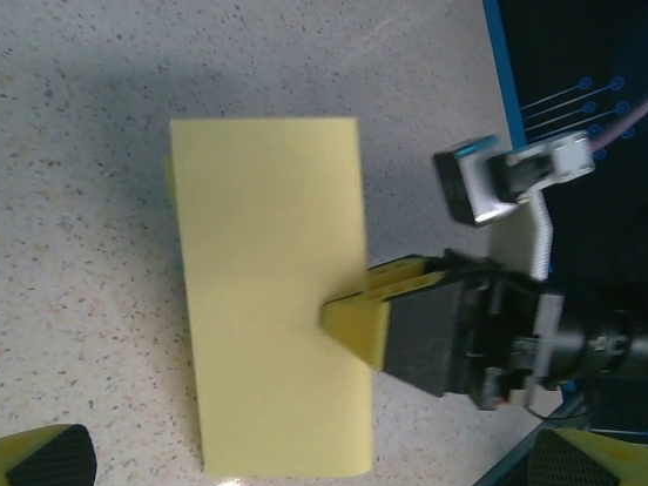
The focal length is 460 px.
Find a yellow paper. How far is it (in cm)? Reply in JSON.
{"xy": [269, 188], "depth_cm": 22.6}
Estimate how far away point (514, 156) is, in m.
0.213
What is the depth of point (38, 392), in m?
0.219
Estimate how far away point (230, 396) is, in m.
0.248
